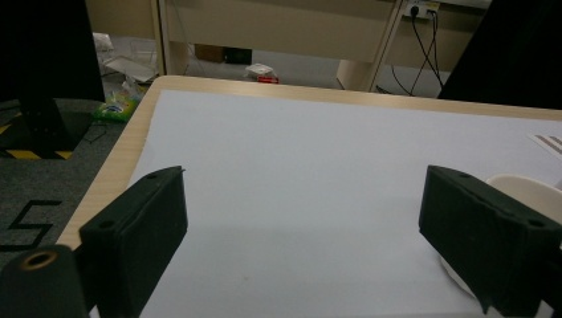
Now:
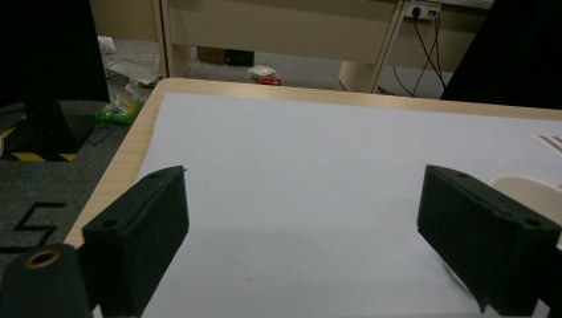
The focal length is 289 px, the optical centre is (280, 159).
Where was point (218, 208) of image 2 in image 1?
[214, 207]
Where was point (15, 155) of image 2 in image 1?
[10, 153]
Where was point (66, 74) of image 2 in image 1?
[62, 71]
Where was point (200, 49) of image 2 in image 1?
[198, 47]
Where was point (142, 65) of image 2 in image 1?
[139, 62]
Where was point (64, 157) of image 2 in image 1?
[59, 154]
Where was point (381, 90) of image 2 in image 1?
[378, 89]
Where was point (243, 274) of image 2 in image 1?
[239, 274]
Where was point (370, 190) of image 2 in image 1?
[367, 189]
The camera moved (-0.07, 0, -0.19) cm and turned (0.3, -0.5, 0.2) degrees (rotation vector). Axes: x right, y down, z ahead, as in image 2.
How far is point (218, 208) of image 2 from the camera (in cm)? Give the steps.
In image 1: (214, 207)
Lens distortion: small
With the camera's turn undone = (214, 207) rotated by (-0.3, 0.5, -0.2) degrees = (217, 209)
Disparity in x = 217 − 218 = -1 px, too small to triangulate
Depth ≈ 23.1 cm
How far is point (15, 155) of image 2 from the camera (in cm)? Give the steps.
In image 1: (10, 153)
Lens distortion: small
With the camera's turn undone = (10, 153) rotated by (-0.3, 0.5, -0.2) degrees = (15, 155)
Disparity in x = 15 − 15 = 0 px, too small to triangulate
Depth ≈ 118.4 cm
